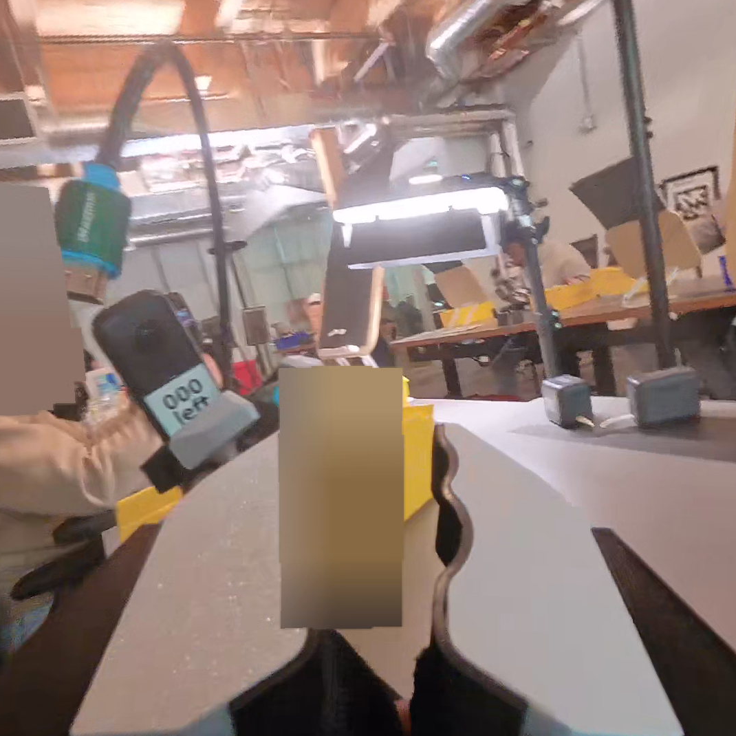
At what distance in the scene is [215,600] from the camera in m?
0.075

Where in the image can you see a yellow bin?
(143, 508)

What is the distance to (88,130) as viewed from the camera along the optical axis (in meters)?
4.493

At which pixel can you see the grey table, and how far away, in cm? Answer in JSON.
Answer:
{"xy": [647, 519], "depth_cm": 44.7}

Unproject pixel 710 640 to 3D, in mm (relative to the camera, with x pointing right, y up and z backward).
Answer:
(46, -37, -68)

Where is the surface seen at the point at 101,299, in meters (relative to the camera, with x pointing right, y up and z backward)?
(-0.146, 0.032, -0.320)

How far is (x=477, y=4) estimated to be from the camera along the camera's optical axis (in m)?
4.222

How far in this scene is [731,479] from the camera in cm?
49.0

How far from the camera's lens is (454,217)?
3.044 ft

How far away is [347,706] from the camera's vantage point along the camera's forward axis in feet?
0.562

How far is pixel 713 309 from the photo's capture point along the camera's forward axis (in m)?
1.867

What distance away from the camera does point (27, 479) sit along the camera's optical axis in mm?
864
